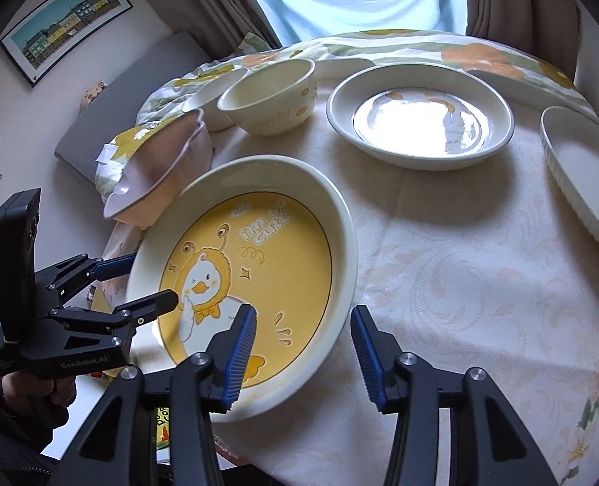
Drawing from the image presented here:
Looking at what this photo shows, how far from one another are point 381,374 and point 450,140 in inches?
8.14

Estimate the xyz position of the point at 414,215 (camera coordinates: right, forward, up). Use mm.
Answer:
(82, 162, 20)

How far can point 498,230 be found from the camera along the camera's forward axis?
132 millimetres

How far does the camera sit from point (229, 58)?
1.14 metres

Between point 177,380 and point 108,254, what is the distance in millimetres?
336

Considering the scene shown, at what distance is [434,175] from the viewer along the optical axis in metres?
0.17

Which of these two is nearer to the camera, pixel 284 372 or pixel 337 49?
pixel 284 372

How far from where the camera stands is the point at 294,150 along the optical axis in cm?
24.0

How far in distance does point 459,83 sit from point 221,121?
0.976 feet

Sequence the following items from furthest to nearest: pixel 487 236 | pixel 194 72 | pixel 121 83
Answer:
1. pixel 194 72
2. pixel 121 83
3. pixel 487 236

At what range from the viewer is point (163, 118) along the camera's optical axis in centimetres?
82.4

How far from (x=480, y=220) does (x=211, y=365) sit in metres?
0.18

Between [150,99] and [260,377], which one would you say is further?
[150,99]

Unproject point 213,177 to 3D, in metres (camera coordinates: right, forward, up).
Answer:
(-0.077, 0.208, 0.059)

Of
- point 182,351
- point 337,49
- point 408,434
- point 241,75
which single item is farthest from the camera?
point 337,49

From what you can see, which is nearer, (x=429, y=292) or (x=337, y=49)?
(x=429, y=292)

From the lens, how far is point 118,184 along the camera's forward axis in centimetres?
25.9

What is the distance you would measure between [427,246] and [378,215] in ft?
0.14

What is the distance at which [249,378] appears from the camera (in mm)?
141

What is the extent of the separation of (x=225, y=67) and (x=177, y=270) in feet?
3.93

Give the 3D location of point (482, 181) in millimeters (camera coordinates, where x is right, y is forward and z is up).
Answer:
(145, 152, 51)

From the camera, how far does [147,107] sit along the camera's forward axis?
2.895 ft

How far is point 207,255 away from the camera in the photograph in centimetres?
20.1
